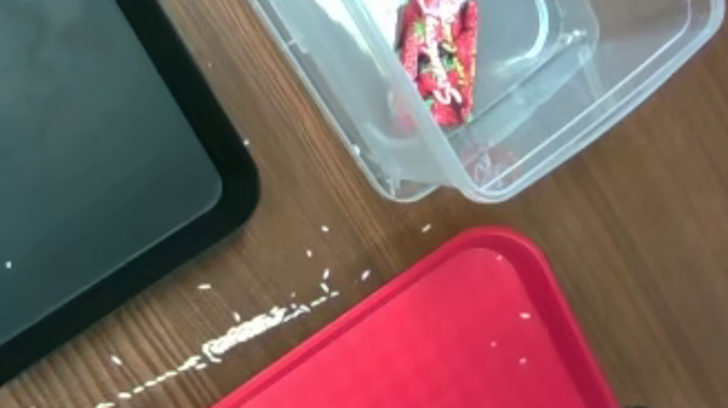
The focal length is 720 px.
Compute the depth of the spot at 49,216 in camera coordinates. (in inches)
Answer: 13.8 in
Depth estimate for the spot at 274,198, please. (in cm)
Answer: 40.3 cm
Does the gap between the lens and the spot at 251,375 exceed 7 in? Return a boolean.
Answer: True
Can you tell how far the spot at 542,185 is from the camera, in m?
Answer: 0.481 m
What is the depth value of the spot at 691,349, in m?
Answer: 0.537 m
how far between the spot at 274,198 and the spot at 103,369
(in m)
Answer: 0.130 m
